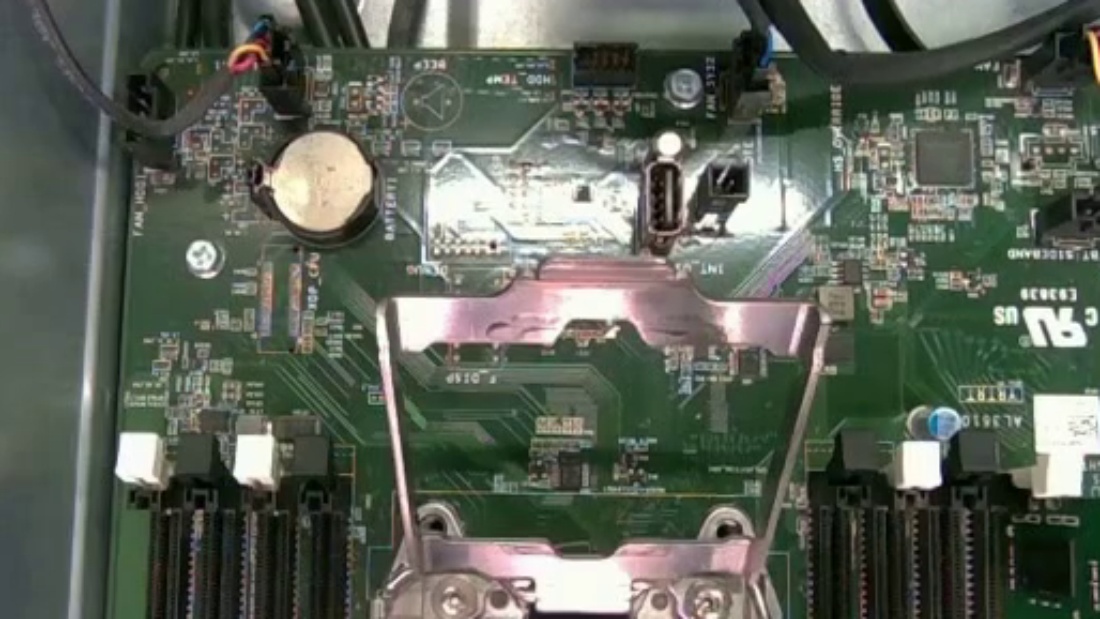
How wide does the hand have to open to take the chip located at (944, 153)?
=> 1.2 centimetres
